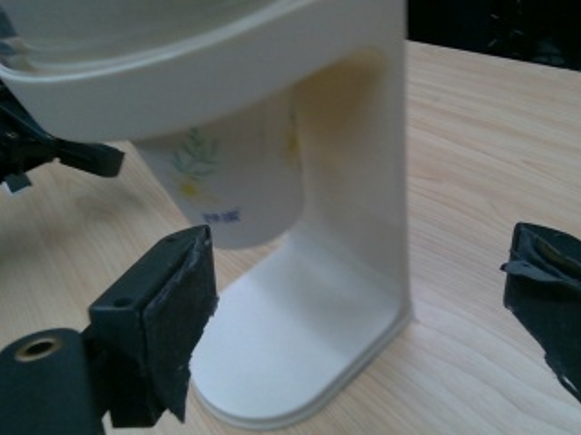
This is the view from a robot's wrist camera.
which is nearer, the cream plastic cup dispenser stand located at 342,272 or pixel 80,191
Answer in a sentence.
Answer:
In this photo, of the cream plastic cup dispenser stand located at 342,272 and pixel 80,191, the one closer to the camera is the cream plastic cup dispenser stand located at 342,272.
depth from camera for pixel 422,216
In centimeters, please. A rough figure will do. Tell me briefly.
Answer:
The distance between the lens and pixel 422,216 is 29 centimeters.
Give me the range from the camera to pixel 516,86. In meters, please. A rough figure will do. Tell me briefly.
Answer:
Measured from the camera, pixel 516,86 is 0.40 meters away.
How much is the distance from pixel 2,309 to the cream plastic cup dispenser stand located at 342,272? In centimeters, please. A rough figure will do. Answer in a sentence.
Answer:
Going straight from pixel 2,309 to the cream plastic cup dispenser stand located at 342,272 covers 26 centimeters.
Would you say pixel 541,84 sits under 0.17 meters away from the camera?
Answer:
no
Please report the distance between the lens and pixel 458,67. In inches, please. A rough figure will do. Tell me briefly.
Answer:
Pixel 458,67 sits 18 inches from the camera.
